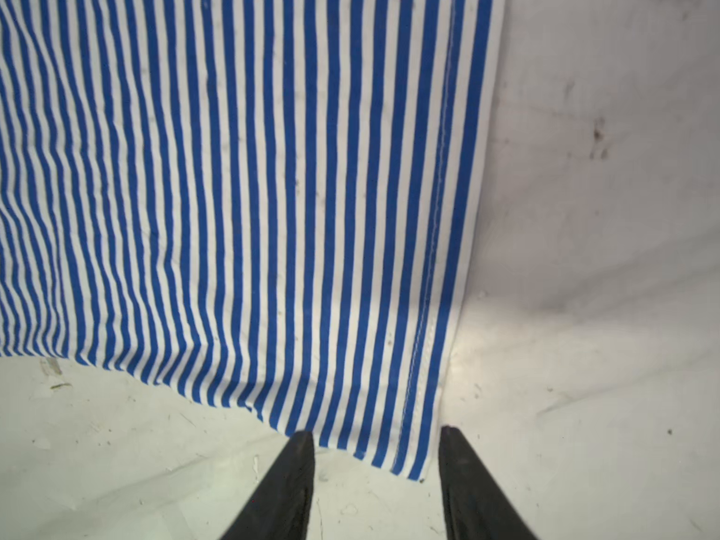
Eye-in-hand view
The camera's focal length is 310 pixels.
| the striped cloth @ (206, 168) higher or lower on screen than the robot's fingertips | higher |
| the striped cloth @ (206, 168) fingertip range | 5.2 inches |
